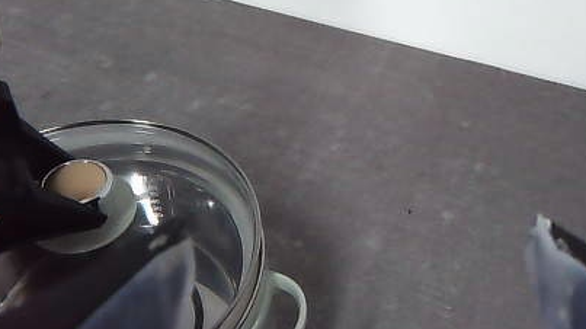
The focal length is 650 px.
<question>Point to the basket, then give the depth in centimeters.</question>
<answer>No basket in view, so I can't say.</answer>
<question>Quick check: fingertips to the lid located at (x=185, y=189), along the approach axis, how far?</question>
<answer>It's 35.6 cm.</answer>
